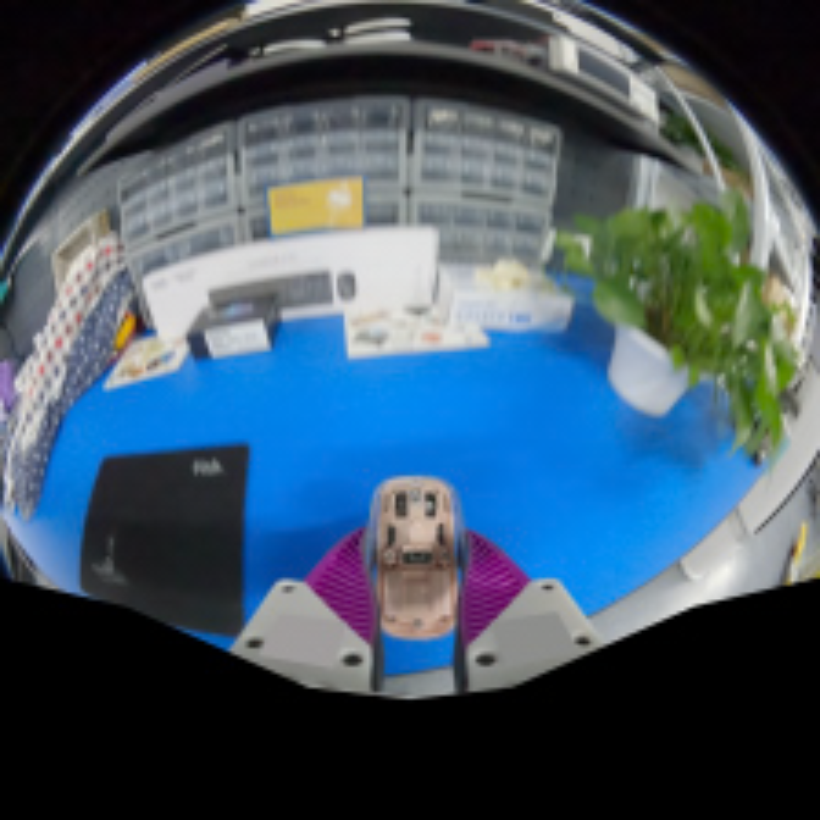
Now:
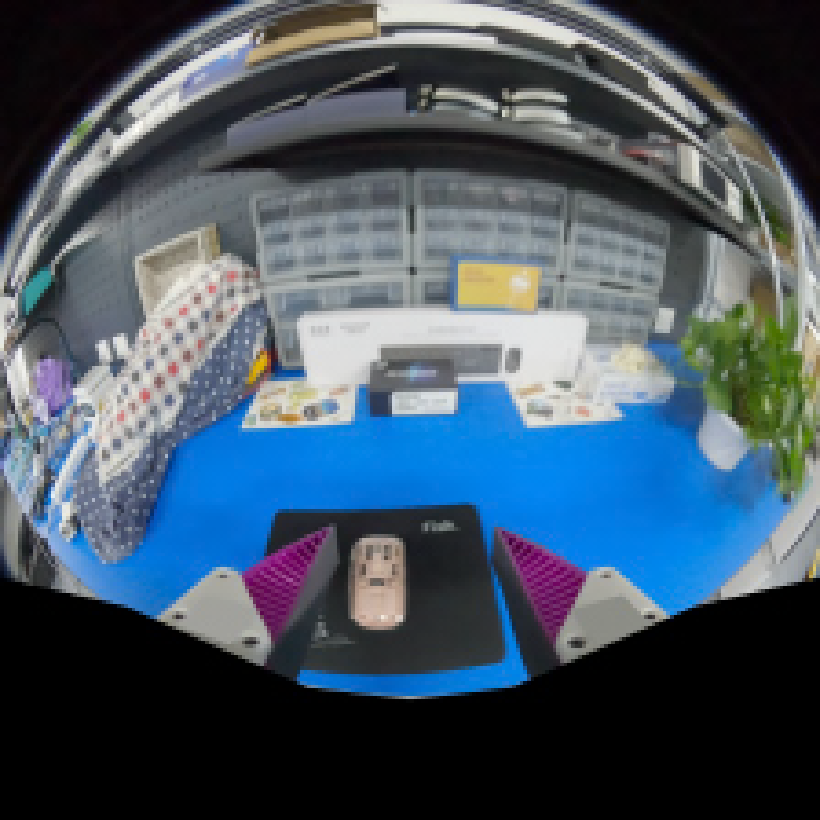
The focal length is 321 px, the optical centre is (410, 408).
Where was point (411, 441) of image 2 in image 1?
[218, 380]
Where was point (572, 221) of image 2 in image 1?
[416, 130]
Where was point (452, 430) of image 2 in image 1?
[267, 367]
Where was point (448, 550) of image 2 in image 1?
[206, 493]
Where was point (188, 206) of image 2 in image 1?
[90, 198]
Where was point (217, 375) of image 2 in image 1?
[89, 342]
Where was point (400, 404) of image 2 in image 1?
[215, 344]
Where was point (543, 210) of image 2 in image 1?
[377, 123]
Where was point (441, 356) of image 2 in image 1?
[265, 291]
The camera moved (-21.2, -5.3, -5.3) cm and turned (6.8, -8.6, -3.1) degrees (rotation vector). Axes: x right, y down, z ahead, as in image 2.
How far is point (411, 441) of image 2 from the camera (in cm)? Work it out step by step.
In image 1: (218, 380)
Lens distortion: too large to triangulate
Estimated depth ≈ 49.1 cm
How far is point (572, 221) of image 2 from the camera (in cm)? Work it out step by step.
In image 1: (416, 130)
Lens distortion: too large to triangulate
Estimated depth ≈ 46.6 cm
